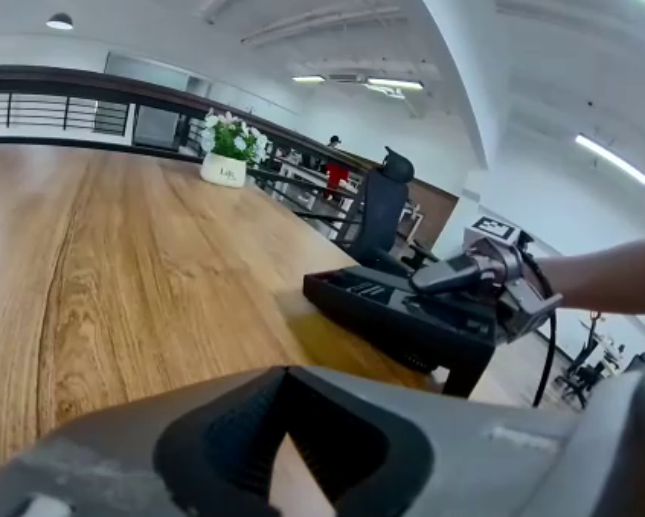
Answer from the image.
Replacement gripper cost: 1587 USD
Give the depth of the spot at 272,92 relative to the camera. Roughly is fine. 473 cm
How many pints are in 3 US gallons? 24 pints
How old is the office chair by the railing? Can't tell from a photo
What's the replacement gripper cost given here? The replacement gripper costs 1587 USD.
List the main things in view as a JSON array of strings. ["table", "potted flowers", "office chair", "black device", "gripper", "arm", "railing", "ceiling lights"]
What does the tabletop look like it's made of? Wood, or a wood-look laminate
